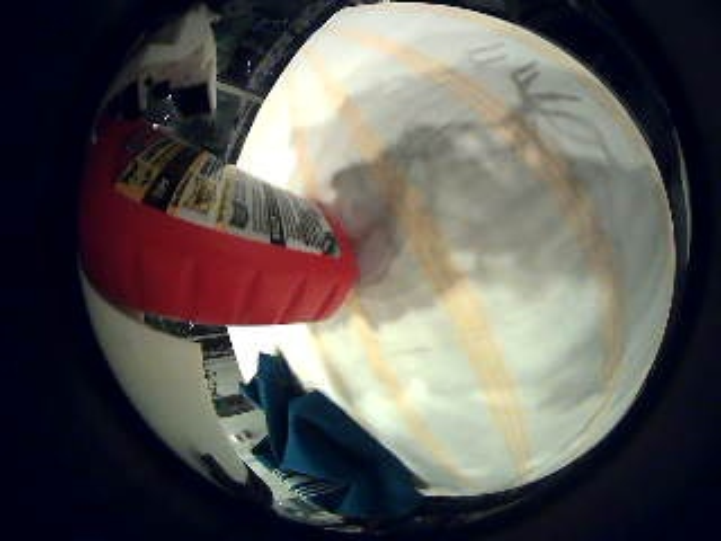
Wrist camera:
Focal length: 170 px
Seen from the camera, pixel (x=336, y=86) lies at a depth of 141mm.
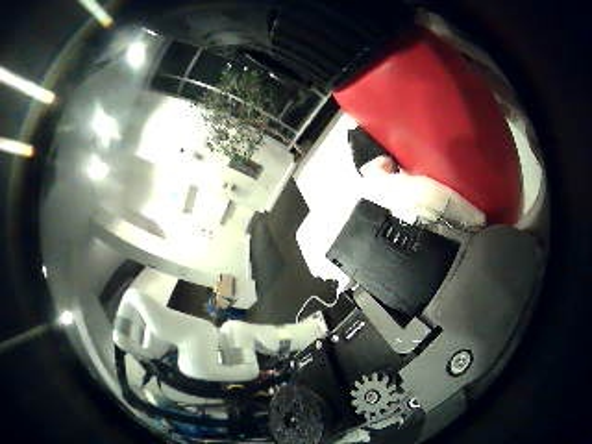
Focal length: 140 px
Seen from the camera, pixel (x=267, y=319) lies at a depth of 2008mm.
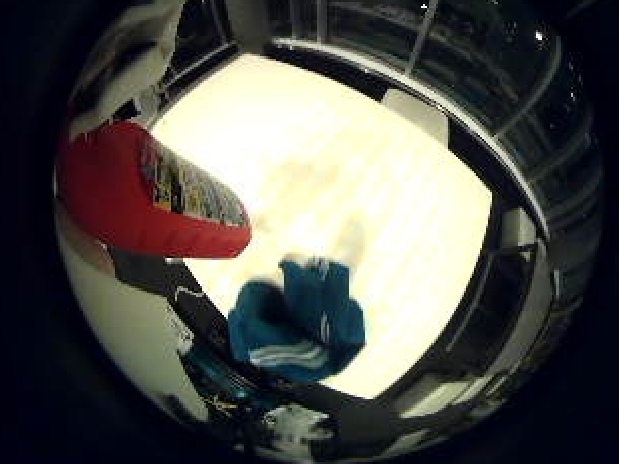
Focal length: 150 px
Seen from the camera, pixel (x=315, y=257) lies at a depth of 403mm.
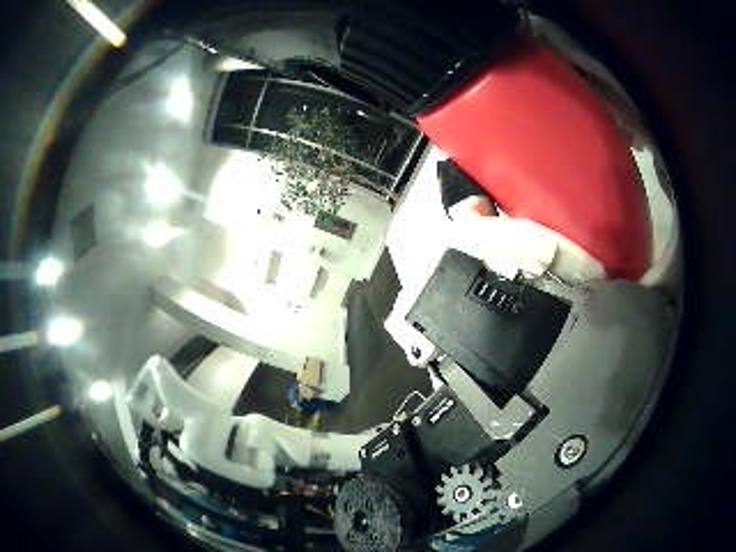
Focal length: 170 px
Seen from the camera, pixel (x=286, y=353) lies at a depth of 2634mm.
